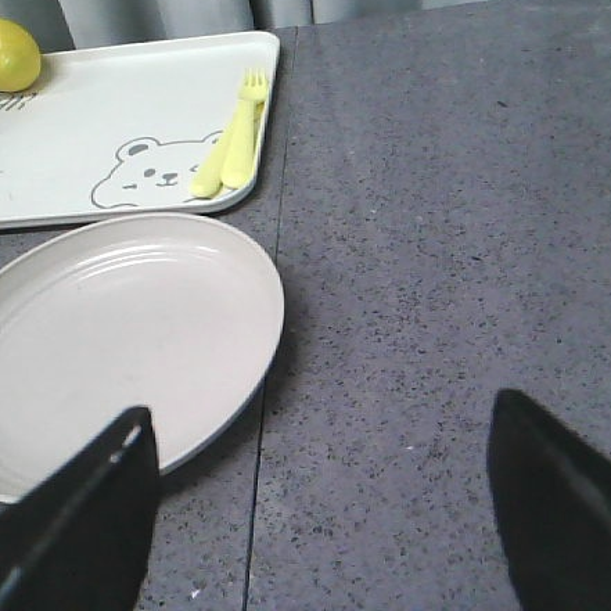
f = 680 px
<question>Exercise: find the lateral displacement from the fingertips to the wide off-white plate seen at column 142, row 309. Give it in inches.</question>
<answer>4.4 in left</answer>
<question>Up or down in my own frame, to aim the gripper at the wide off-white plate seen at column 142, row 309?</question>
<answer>down</answer>
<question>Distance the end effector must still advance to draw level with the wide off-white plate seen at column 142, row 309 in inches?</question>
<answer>10.9 in</answer>
